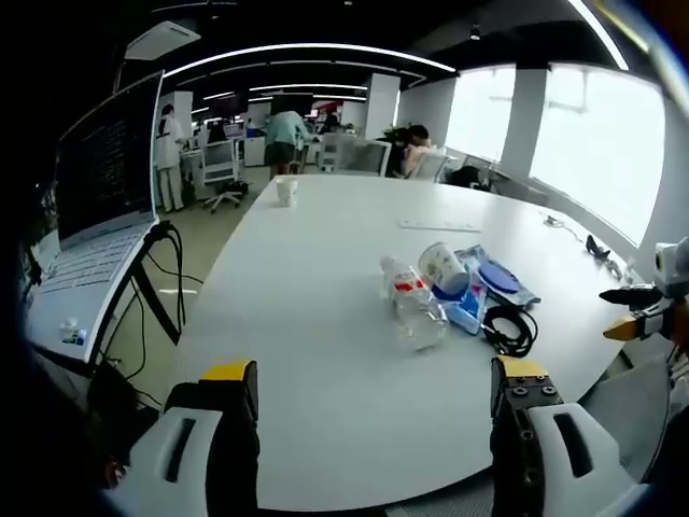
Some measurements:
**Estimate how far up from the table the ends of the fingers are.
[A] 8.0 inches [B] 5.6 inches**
B

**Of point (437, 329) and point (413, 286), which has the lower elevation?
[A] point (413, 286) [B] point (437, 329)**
B

